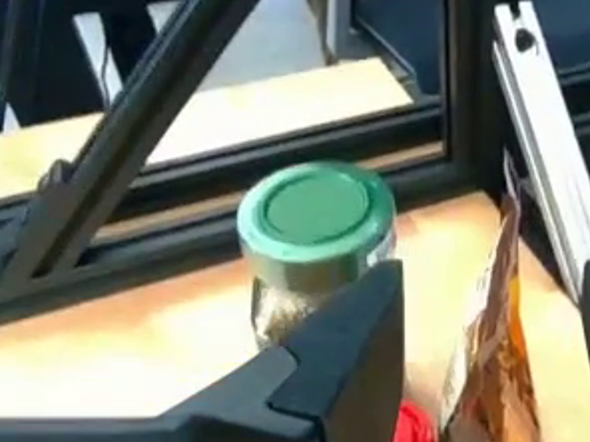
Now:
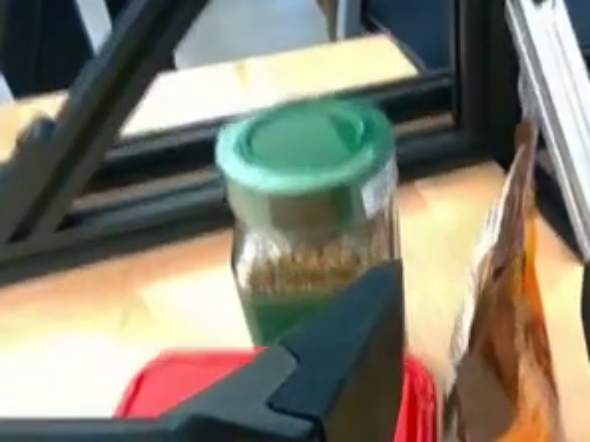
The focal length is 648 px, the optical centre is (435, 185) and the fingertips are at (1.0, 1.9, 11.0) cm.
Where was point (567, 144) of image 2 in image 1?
[549, 181]
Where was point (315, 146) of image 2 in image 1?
[325, 218]
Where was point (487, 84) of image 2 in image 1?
[475, 116]
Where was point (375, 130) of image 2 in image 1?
[377, 198]
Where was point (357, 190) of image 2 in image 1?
[363, 257]
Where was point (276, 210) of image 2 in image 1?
[290, 275]
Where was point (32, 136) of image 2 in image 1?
[53, 179]
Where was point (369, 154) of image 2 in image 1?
[373, 223]
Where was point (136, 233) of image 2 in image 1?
[152, 266]
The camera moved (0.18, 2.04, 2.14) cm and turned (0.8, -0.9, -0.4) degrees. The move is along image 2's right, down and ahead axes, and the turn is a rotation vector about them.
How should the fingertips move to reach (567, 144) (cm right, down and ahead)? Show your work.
Match in image 1: (549, 181)
Lens distortion: small
With the camera's turn undone = (549, 181) rotated by (-0.8, 0.9, 0.4) degrees = (560, 191)
Disparity in y = 191 − 144 = 47 px
Pixels from centre = 191 − 185 = 6 px
Depth = (focal length × move down − pixels from centre × move ahead) / disparity = (648 × 2.04 − 6 × 2.14) / 47 = (1321.92 − 12.84) / 47 = 1309.08 / 47 = 27.9 cm
Right of the camera = (x − centre x) × depth / focal length = (567 − 435) × 27.9 / 648 = 5.7 cm
Down from the camera = (y − centre y) × depth / focal length = (144 − 185) × 27.9 / 648 = -1.8 cm
From the fingertips = (right, down, depth) − fingertips = (5.7, -1.8, 27.9) − (1.0, 1.9, 11.0) = (4.7, -3.7, 16.9) cm
Would the fingertips close on that exact spot? no
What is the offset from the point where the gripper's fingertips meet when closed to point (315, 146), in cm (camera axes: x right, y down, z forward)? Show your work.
Match in image 1: (325, 218)
Lens distortion: small
With the camera's turn undone = (325, 218) rotated by (-0.8, 0.9, 0.4) degrees = (335, 226)
Disparity in y = 226 − 146 = 80 px
Pixels from centre = 226 − 185 = 41 px
Depth = (focal length × move down − pixels from centre × move ahead) / disparity = (648 × 2.04 − 41 × 2.14) / 80 = (1321.92 − 87.74) / 80 = 1234.18 / 80 = 15.4 cm
Right of the camera = (x − centre x) × depth / focal length = (315 − 435) × 15.4 / 648 = -2.9 cm
Down from the camera = (y − centre y) × depth / focal length = (146 − 185) × 15.4 / 648 = -0.9 cm
From the fingertips = (right, down, depth) − fingertips = (-2.9, -0.9, 15.4) − (1.0, 1.9, 11.0) = (-3.9, -2.8, 4.4) cm
Would the fingertips close on that exact spot? no
